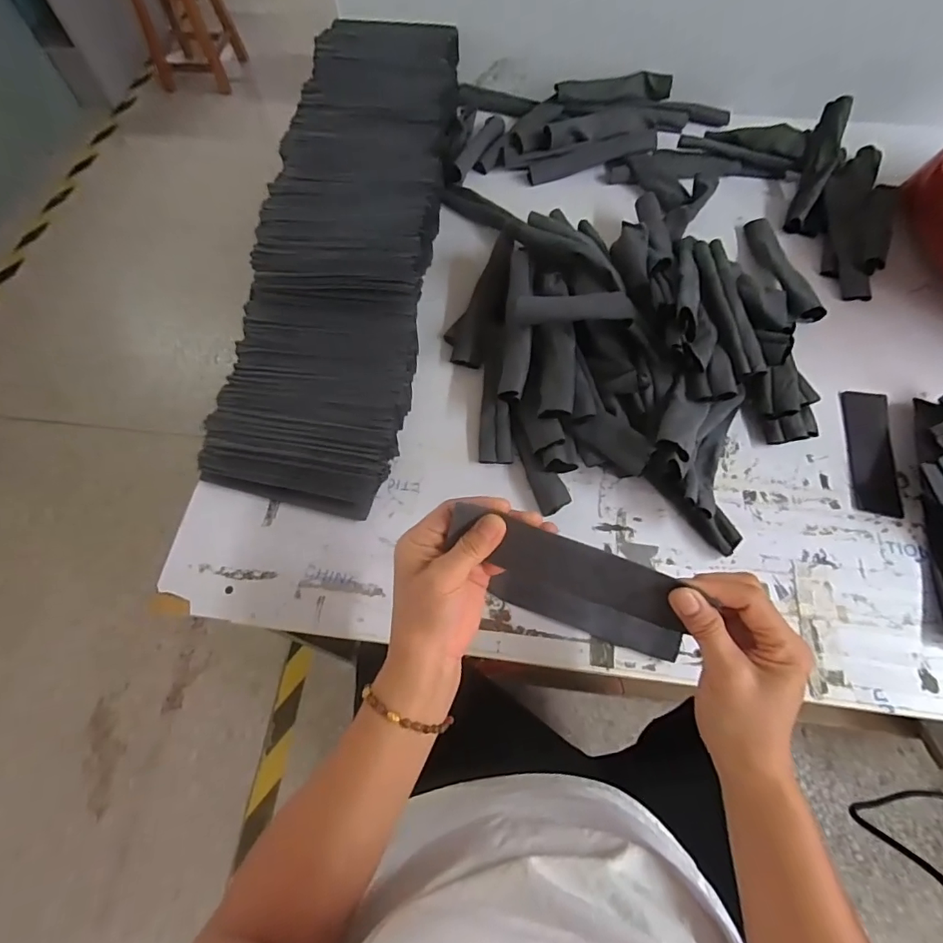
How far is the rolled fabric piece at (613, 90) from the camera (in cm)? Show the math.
Opposite edges: (554, 92), (672, 85)
True size ≈ 18.0 cm
Size in pixels = √((672 − 554)² + (92 − 85)²) = 118 px
Focal length ≈ 510 px
Distance from the camera = focal length × true size / size in pixels = 510 × 18.0 / 118 = 77.8 cm
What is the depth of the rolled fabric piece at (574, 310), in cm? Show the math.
Opposite edges: (513, 311), (633, 306)
True size ≈ 12.7 cm
Size in pixels = √((633 − 513)² + (311 − 306)²) = 120 px
Distance from the camera = focal length × true size / size in pixels = 510 × 12.7 / 120 = 54.0 cm
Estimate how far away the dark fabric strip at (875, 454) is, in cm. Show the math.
Opposite edges: (860, 392), (878, 515)
True size ≈ 13.7 cm
Size in pixels = √((878 − 860)² + (515 − 392)²) = 124 px
Distance from the camera = focal length × true size / size in pixels = 510 × 13.7 / 124 = 56.3 cm
